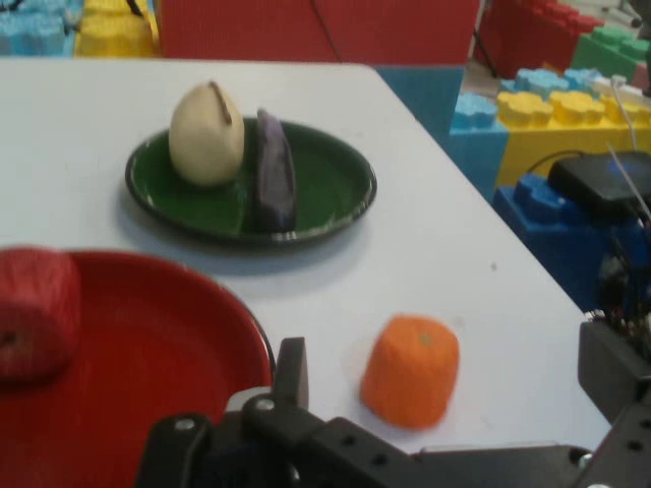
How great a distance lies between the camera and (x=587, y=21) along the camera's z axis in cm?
224.0

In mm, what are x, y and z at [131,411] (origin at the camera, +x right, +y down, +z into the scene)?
(-115, 99, 365)

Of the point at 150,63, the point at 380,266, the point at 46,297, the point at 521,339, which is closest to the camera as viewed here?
the point at 46,297

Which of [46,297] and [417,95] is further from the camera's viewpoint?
[417,95]

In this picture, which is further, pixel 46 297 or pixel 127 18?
pixel 127 18

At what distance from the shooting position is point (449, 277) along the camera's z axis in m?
0.515

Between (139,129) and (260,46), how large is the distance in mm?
510

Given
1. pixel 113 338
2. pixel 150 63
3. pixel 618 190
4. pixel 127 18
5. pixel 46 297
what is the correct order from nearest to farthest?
pixel 46 297 → pixel 113 338 → pixel 150 63 → pixel 618 190 → pixel 127 18

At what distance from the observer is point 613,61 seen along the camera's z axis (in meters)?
2.047

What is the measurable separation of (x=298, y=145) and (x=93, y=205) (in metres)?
0.213

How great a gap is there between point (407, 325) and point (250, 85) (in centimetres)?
51.3

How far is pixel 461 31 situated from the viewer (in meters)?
1.208

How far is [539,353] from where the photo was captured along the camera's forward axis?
1.482 ft

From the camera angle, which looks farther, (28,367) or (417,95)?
(417,95)

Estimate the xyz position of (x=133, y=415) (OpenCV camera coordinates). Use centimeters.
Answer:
(-11.3, 10.1, 36.3)

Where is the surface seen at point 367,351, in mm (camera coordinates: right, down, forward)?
(29, 76, 434)

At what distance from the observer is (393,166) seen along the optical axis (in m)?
0.669

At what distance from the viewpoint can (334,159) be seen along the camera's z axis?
62.2 cm

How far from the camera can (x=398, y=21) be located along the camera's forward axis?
3.809 ft

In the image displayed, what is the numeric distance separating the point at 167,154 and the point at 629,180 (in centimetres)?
78.1

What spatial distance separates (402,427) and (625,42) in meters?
2.059

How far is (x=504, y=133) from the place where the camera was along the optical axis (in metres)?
1.391

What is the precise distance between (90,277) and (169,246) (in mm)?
91
